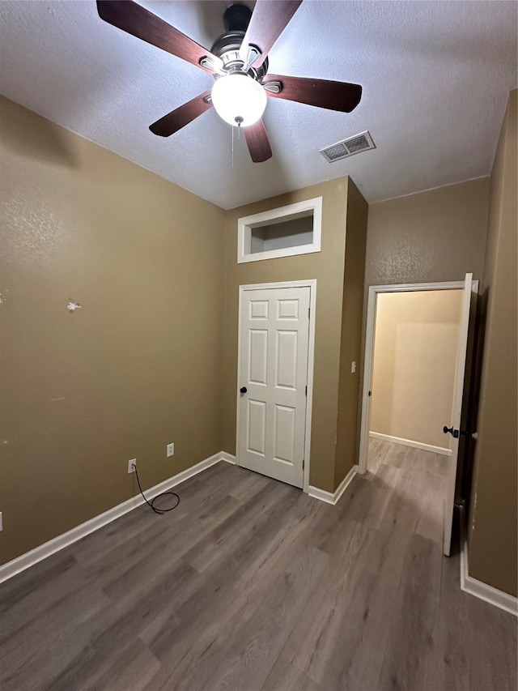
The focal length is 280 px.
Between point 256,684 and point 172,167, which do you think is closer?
point 256,684

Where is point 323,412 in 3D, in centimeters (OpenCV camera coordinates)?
(59, 62, 252)

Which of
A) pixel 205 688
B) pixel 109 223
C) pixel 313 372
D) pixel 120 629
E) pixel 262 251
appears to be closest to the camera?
pixel 205 688

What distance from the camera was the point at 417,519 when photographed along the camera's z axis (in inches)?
90.5

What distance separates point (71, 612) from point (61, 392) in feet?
4.10

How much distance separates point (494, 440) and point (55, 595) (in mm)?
2702

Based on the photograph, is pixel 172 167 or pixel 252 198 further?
pixel 252 198

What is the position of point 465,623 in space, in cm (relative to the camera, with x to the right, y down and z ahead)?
(112, 150, 149)

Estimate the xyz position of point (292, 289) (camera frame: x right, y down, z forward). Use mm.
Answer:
(325, -540, 2662)

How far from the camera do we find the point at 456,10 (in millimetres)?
1109

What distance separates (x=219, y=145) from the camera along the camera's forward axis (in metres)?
1.97

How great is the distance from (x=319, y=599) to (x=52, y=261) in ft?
8.81

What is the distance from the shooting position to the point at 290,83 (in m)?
1.18

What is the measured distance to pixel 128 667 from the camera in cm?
128

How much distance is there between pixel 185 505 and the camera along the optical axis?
2.41 m

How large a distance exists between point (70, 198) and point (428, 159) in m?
2.59

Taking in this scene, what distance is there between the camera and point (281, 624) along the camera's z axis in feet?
4.83

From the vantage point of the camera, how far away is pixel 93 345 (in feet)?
6.72

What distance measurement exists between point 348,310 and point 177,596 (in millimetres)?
2401

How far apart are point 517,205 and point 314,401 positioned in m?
1.89

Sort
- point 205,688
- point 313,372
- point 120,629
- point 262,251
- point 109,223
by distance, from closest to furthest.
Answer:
point 205,688
point 120,629
point 109,223
point 313,372
point 262,251

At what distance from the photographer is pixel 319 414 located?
2545 millimetres

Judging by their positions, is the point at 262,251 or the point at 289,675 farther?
the point at 262,251
